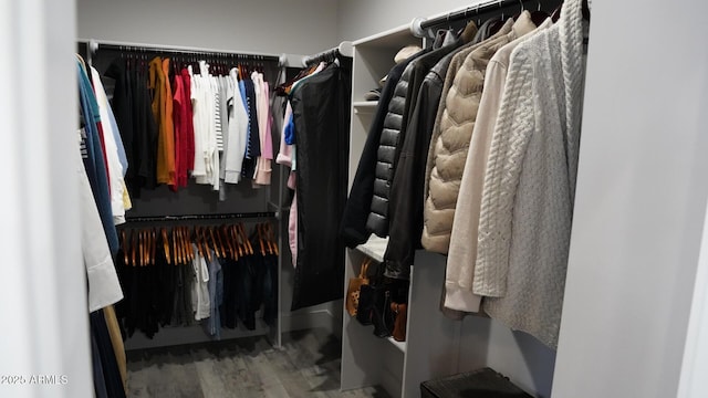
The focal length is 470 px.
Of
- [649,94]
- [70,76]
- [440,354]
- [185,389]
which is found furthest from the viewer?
[185,389]

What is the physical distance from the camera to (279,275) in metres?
3.13

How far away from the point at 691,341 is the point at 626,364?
218 mm

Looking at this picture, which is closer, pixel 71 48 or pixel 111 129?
pixel 71 48

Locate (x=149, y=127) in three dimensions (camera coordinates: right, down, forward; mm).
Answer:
(-1164, -407, 2676)

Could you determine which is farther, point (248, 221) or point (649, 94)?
point (248, 221)

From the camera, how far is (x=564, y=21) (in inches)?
46.7

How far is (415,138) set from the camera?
61.0 inches

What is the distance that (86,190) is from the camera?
44.5 inches

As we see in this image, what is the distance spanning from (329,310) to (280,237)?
84 cm

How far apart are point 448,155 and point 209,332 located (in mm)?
2306

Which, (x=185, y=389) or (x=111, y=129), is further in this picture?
(x=185, y=389)

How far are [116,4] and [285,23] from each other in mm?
1100

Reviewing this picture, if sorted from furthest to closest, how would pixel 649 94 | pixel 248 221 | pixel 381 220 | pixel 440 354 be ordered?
pixel 248 221, pixel 440 354, pixel 381 220, pixel 649 94

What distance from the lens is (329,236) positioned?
252cm

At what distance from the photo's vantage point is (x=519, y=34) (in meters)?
1.42

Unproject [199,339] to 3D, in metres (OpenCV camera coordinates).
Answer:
(-1.08, 0.98, 3.27)

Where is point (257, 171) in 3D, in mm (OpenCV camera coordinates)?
(-598, -167, 2896)

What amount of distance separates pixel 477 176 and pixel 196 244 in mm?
2178

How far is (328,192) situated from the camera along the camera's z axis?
2.50m

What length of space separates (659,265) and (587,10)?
2.93 ft

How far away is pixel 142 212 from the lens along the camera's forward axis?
3.10 metres

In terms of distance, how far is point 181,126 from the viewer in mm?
2730
